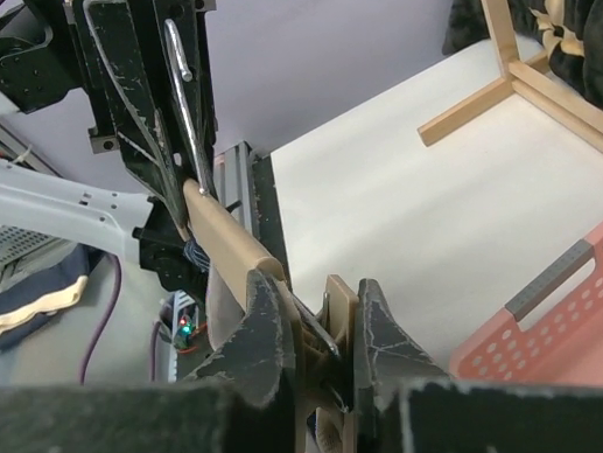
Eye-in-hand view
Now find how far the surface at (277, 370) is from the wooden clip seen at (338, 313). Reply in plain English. Somewhere around 3.4 centimetres.
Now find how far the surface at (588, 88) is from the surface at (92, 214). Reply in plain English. Somewhere around 54.5 centimetres.
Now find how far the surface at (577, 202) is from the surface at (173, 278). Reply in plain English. Somewhere around 42.9 centimetres.
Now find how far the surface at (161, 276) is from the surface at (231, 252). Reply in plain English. Somewhere around 39.7 centimetres.
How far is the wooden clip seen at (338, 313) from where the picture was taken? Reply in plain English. Estimated at 11.0 centimetres.
